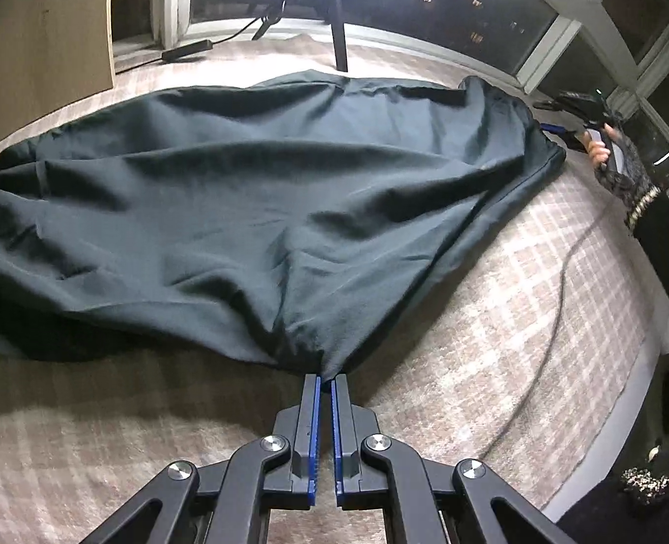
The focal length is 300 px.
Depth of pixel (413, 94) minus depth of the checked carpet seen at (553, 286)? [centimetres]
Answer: 5.4 cm
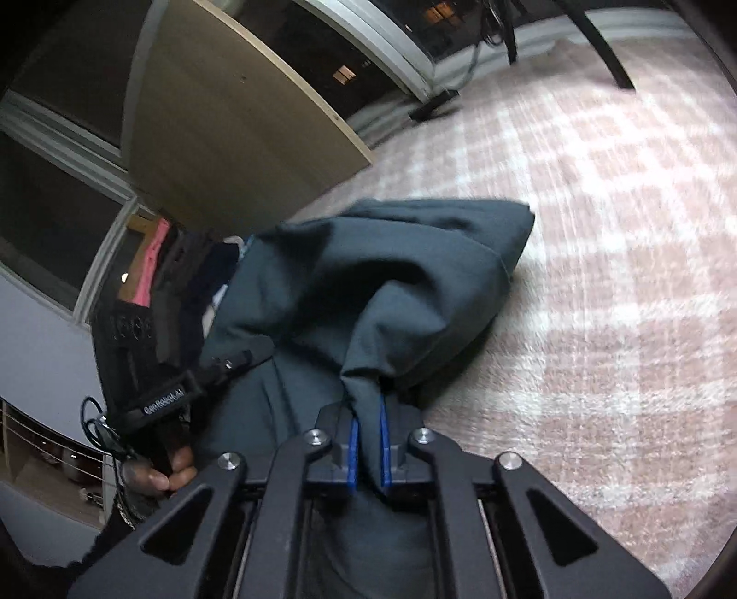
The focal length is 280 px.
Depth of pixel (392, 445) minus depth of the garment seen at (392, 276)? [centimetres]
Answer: -3.5 cm
